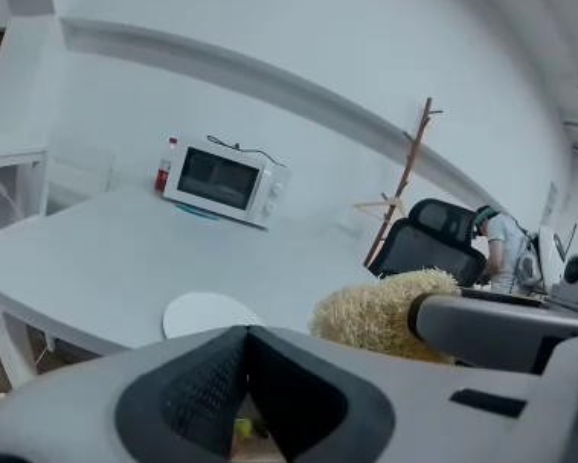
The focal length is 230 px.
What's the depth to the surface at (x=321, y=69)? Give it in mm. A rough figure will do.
Roughly 1044 millimeters.
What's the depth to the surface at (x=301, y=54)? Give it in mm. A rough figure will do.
Roughly 993 millimeters.
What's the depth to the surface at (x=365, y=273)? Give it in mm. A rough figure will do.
Roughly 849 millimeters.
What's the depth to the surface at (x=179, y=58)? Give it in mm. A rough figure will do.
Roughly 952 millimeters.
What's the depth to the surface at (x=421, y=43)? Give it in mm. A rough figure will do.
Roughly 1130 millimeters.
